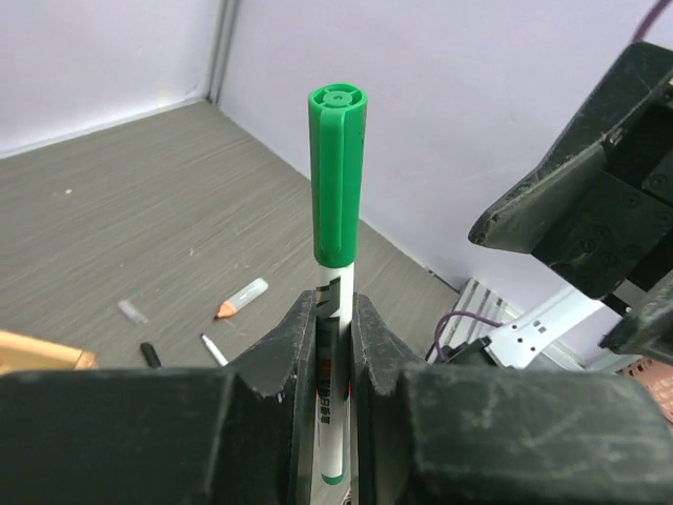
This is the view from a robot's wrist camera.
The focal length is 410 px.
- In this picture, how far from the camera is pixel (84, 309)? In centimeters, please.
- ~52.8 centimeters.
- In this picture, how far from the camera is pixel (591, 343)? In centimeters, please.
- ~79.0 centimeters.
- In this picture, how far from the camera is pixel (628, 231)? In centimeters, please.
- ~18.3 centimeters.
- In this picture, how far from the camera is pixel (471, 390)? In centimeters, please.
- ~3.4 centimeters.
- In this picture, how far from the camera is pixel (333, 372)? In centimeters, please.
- ~12.2 centimeters.
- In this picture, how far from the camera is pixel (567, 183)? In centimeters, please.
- ~16.5 centimeters.
